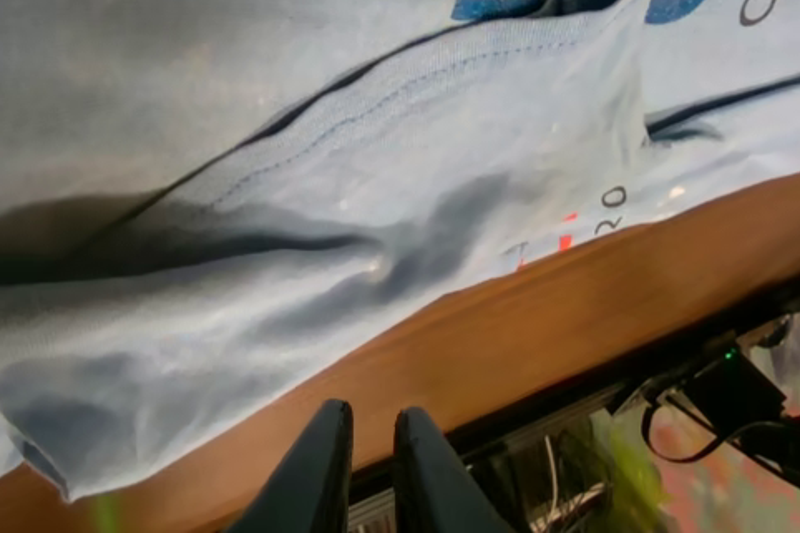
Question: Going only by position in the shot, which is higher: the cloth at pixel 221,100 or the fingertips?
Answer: In the shot, the cloth at pixel 221,100 appears higher than the fingertips.

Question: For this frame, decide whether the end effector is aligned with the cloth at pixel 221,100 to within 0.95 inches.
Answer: No.

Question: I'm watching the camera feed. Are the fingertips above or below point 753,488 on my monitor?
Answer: In the image, the fingertips are above point 753,488.

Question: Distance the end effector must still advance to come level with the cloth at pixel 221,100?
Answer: Still 2.2 inches.

